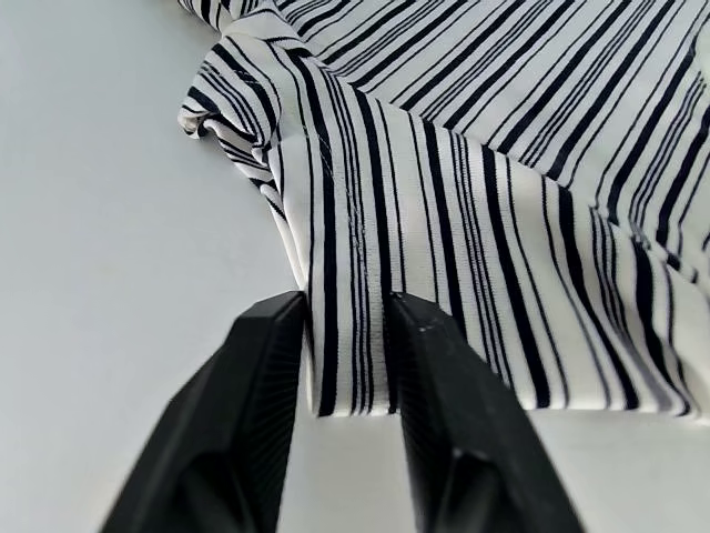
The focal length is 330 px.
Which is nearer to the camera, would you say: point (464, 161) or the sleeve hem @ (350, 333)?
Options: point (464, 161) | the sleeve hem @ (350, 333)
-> the sleeve hem @ (350, 333)
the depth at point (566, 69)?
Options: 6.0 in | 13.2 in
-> 6.0 in
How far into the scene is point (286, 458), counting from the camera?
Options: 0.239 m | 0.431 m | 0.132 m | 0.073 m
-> 0.073 m
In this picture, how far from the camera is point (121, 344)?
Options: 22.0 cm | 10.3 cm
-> 10.3 cm
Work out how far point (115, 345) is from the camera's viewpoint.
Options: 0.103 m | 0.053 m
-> 0.103 m
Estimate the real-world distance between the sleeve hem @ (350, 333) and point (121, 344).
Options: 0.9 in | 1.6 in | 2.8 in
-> 2.8 in
